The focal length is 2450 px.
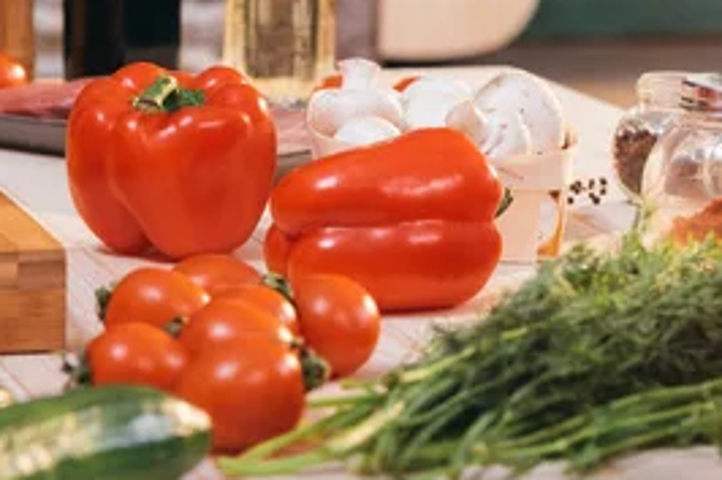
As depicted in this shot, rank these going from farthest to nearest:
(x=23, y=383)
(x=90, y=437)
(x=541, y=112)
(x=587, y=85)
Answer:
1. (x=587, y=85)
2. (x=541, y=112)
3. (x=23, y=383)
4. (x=90, y=437)

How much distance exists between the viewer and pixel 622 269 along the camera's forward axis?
1217 millimetres

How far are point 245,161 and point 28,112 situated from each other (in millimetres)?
406

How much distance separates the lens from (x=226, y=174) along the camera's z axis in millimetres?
1499

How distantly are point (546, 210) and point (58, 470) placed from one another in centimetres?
64

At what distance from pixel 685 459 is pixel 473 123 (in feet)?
1.41

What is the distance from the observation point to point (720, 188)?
1430 millimetres

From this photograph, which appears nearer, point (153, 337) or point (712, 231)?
point (153, 337)

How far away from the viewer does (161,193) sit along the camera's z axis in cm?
149

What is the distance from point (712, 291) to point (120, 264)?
479 millimetres

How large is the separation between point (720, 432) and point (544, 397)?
81 mm

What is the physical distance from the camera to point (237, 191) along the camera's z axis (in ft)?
4.95

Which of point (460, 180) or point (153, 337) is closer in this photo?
point (153, 337)

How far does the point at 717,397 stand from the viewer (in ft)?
3.61

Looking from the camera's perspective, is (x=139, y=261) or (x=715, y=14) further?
(x=715, y=14)

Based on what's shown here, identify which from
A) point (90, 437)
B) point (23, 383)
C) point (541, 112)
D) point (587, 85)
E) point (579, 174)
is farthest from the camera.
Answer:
point (587, 85)

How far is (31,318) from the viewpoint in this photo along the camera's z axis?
1270mm

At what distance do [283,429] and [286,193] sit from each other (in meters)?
0.35

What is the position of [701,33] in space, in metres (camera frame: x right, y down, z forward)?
(0.91, -0.55, 6.55)

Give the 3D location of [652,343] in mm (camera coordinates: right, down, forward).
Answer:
(129, 46, 1090)

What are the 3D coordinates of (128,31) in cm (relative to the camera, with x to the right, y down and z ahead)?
(-19, -17, 198)

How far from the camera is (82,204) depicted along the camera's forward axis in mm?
1540

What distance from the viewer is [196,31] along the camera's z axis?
311 centimetres
